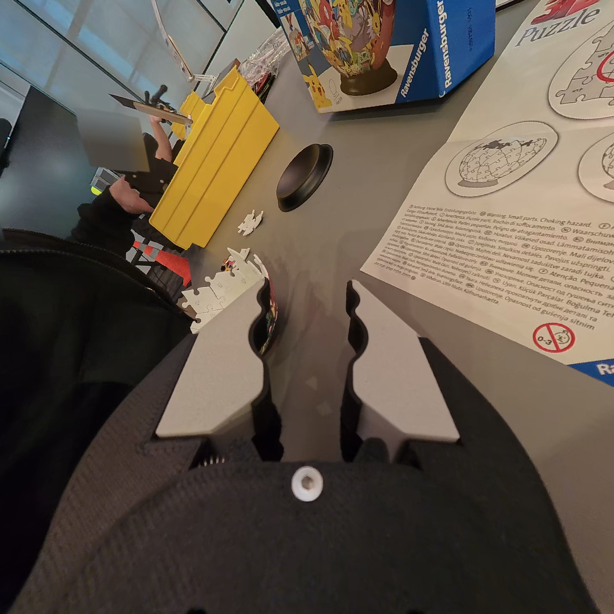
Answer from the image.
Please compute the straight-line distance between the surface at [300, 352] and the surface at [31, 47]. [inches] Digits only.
219
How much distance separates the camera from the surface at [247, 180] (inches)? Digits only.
19
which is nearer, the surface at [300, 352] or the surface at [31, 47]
surface at [300, 352]
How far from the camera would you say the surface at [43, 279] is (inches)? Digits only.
10
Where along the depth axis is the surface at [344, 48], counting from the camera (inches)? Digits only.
9
